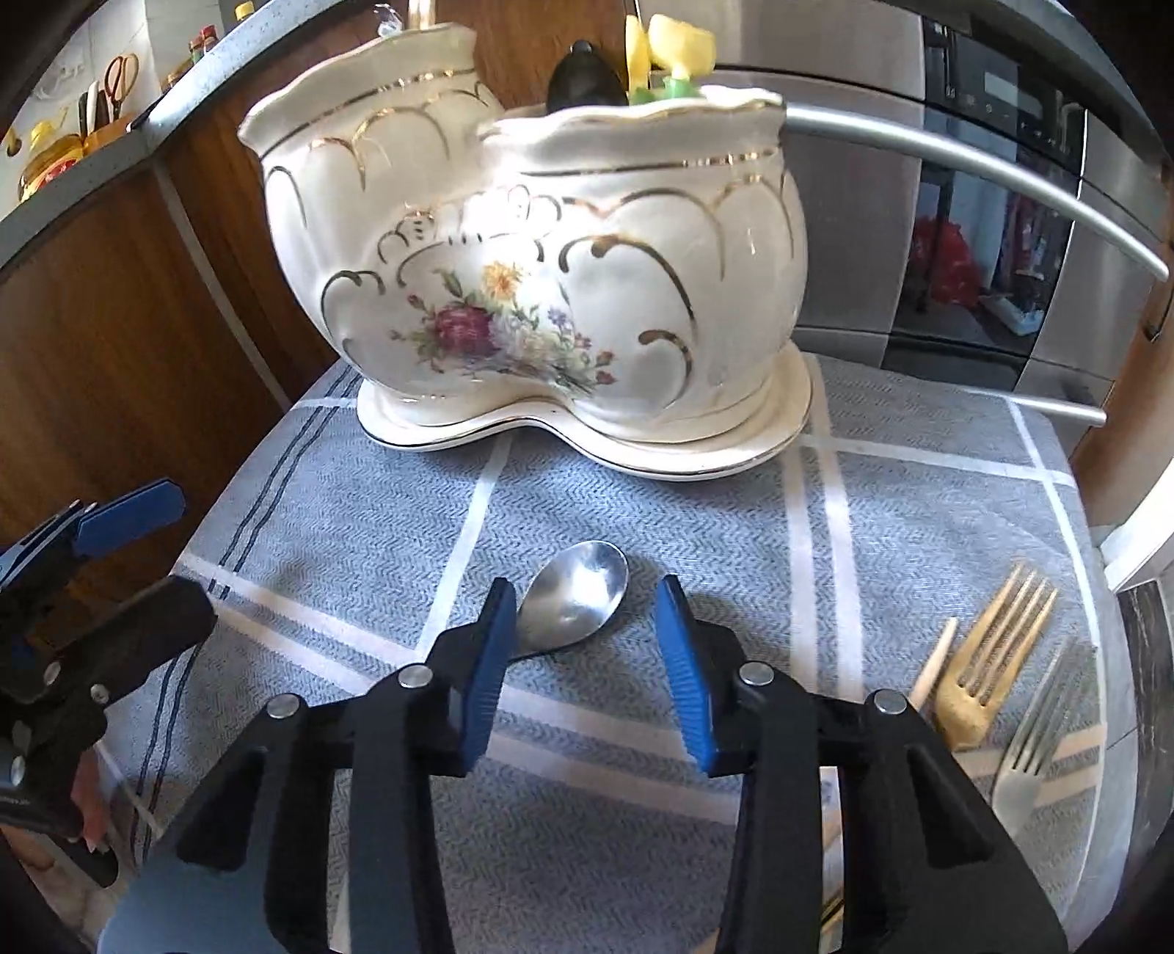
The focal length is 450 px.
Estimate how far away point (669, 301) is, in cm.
9.0
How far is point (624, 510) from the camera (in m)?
0.151
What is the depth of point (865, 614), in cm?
11.2
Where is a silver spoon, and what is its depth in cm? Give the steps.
Position in the image: (577, 605)
Endpoints: (514, 659), (618, 548)
Apparent span = sqrt((618 - 514)**2 + (659 - 548)**2) = 152 px
True span ~ 4.5 cm
Distance from the camera = focal length * true span / apparent span = 450 * 4.5 / 152 = 13.3 cm
